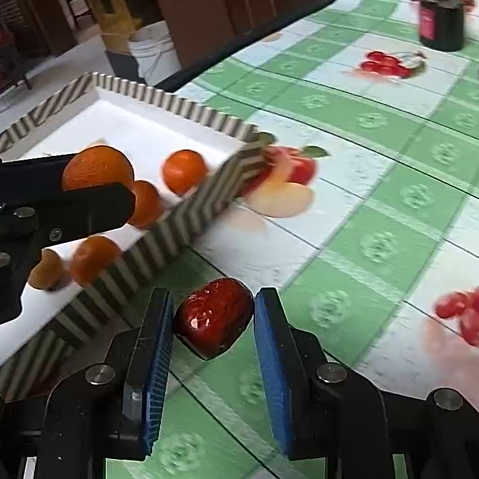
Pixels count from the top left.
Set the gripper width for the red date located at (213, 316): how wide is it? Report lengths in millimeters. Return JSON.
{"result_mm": 26}
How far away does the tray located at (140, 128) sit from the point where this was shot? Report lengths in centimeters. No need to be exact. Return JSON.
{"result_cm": 34}
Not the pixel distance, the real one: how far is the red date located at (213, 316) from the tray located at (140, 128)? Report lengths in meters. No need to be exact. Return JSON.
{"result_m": 0.26}
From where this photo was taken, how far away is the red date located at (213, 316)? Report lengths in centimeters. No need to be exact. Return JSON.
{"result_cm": 11}
